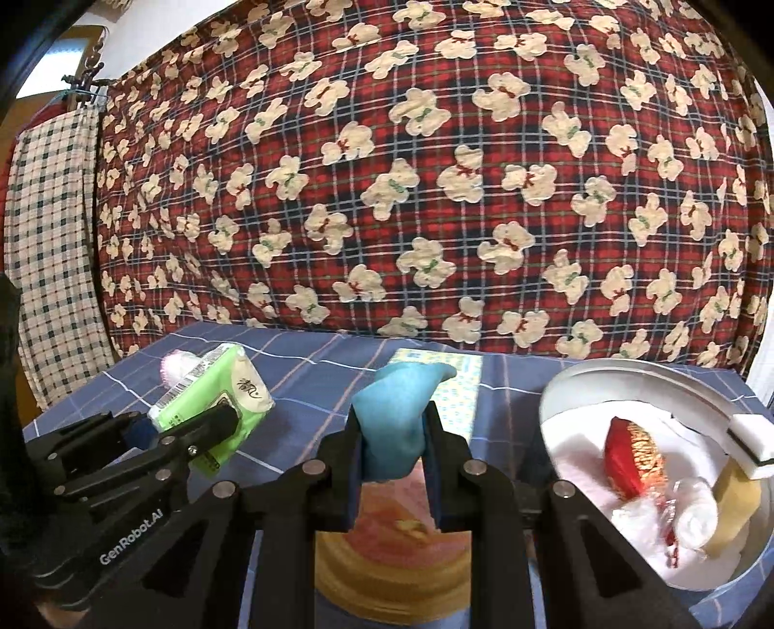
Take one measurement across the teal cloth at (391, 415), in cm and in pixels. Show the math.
Actual size ≈ 2.7 cm
Edges: (352, 399), (423, 429)
Apparent size = √((423 − 352)² + (429 − 399)²) = 77 px
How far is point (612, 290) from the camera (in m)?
0.341
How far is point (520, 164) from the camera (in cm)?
30.4
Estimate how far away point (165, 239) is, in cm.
50.0
